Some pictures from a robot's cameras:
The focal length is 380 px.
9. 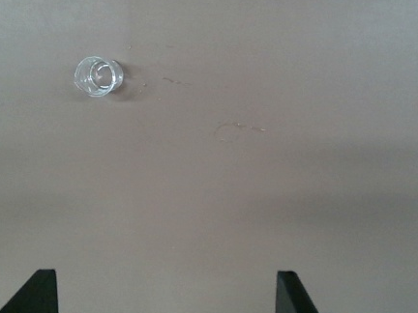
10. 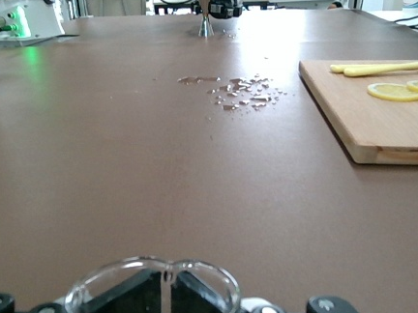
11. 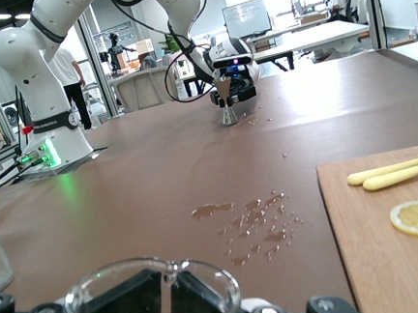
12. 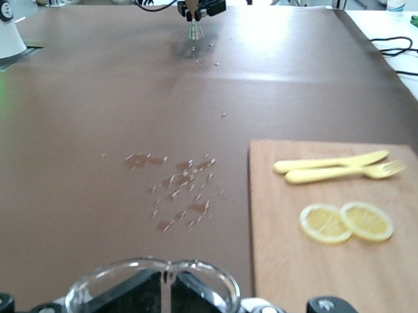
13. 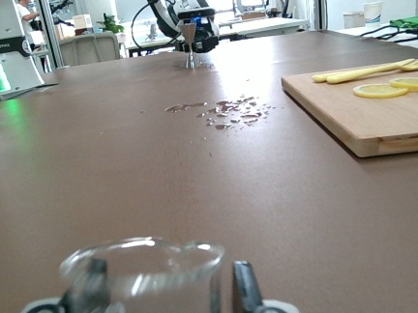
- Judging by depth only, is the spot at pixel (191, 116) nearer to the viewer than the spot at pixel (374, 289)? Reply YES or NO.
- NO
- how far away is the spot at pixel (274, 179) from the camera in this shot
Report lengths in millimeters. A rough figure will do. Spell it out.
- two hundred ninety-nine millimetres
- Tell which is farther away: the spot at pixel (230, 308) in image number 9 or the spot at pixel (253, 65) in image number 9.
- the spot at pixel (230, 308) in image number 9
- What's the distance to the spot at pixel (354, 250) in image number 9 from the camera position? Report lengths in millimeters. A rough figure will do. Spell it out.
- five hundred seventy-one millimetres
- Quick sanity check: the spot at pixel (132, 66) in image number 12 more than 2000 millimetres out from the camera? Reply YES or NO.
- NO
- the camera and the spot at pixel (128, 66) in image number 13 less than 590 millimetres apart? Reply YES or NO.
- NO
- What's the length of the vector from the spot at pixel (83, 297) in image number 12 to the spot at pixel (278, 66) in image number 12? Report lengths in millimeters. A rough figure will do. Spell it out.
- eight hundred fifty-two millimetres
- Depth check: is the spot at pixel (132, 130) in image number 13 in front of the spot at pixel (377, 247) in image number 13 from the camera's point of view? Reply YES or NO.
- NO
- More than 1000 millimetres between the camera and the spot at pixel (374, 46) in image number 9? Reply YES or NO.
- NO
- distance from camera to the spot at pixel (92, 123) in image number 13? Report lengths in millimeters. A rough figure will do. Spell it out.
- five hundred sixty-six millimetres
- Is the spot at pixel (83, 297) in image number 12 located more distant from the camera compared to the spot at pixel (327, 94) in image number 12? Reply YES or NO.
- NO
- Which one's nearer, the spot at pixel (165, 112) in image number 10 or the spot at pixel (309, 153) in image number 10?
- the spot at pixel (309, 153) in image number 10
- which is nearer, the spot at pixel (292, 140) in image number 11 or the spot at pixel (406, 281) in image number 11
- the spot at pixel (406, 281) in image number 11
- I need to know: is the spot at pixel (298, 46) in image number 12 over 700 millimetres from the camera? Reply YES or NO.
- YES
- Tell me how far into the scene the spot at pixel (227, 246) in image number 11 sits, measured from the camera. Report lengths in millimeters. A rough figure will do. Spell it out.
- four hundred forty-four millimetres
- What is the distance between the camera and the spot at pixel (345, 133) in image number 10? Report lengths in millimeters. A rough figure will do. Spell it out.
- three hundred thirty-six millimetres
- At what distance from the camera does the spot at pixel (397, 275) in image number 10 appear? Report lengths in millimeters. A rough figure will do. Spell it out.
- two hundred millimetres
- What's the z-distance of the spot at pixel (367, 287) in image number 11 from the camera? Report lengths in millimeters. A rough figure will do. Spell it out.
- three hundred two millimetres
